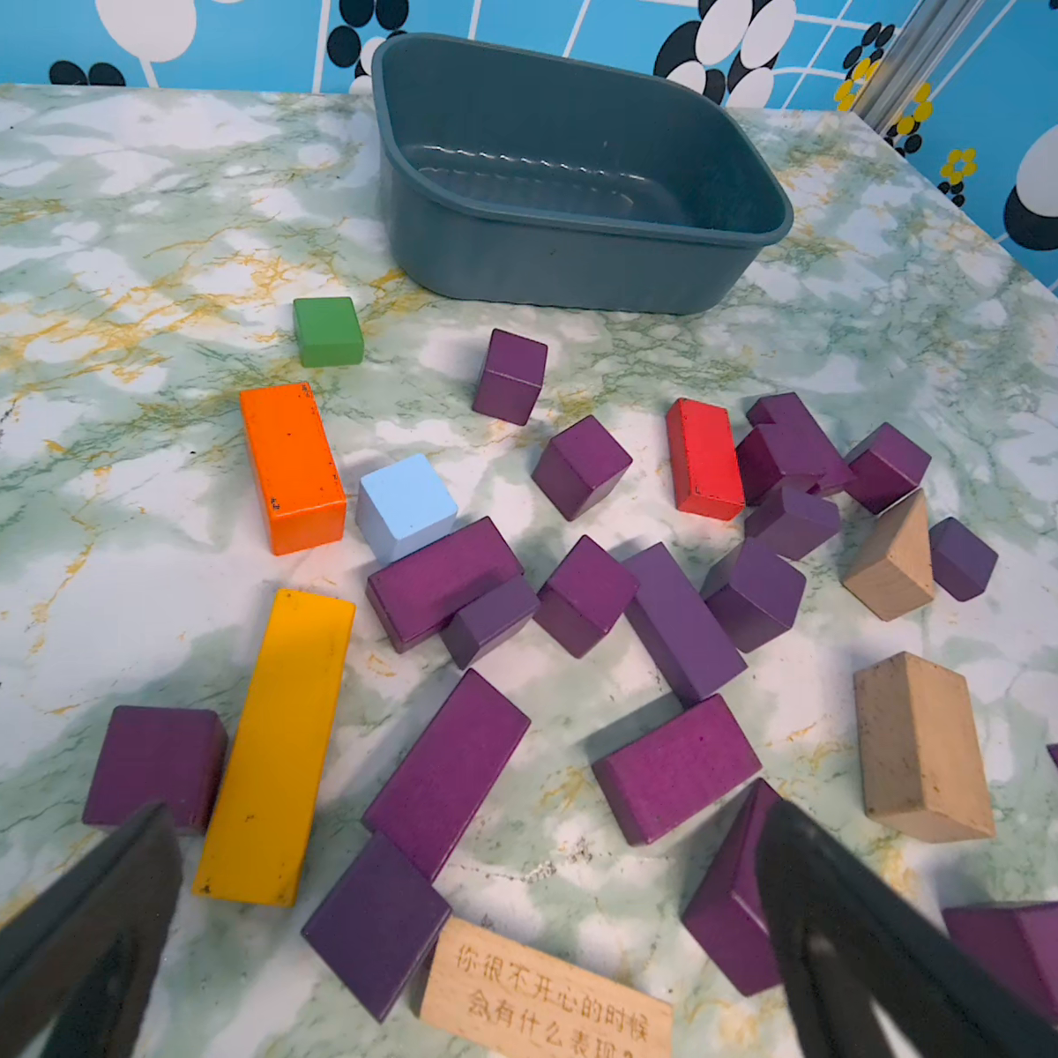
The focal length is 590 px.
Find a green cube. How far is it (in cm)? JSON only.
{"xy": [331, 336], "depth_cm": 29.0}
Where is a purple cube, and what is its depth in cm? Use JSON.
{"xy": [166, 747], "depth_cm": 17.3}
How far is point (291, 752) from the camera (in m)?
0.192
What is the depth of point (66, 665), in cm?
20.3
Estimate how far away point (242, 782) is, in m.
0.185
